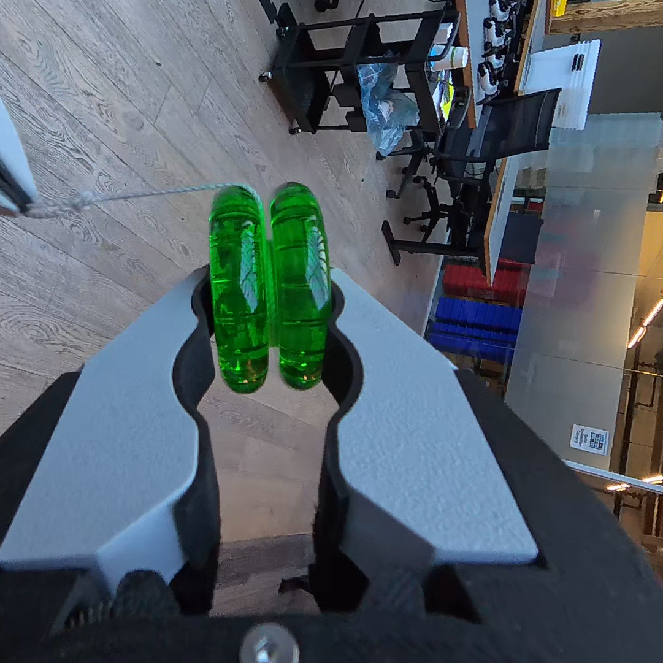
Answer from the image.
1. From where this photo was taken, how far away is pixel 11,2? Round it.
roughly 102 cm
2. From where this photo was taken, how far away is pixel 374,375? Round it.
roughly 9 cm
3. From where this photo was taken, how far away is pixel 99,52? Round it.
roughly 125 cm
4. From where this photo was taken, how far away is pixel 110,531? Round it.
roughly 6 cm
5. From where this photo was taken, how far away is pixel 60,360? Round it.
roughly 132 cm
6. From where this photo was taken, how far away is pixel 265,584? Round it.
roughly 289 cm
